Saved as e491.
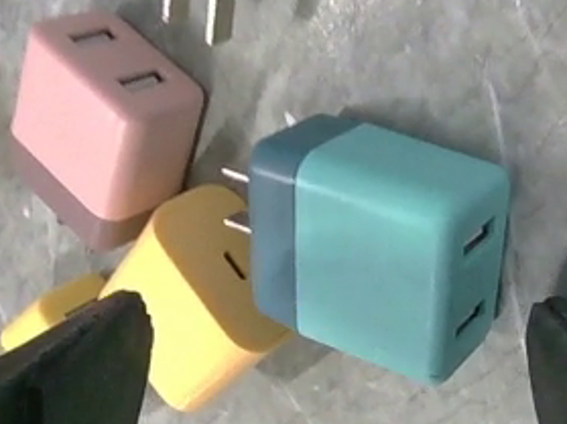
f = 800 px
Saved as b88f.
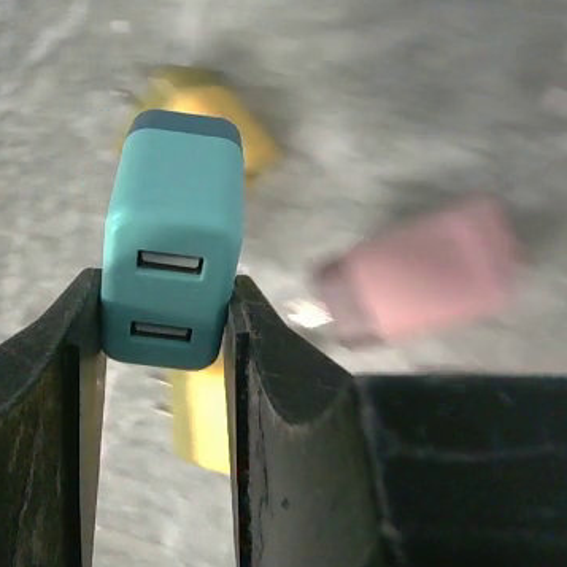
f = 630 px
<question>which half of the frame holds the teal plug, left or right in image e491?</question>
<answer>right</answer>
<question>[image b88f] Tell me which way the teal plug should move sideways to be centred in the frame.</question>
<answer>right</answer>
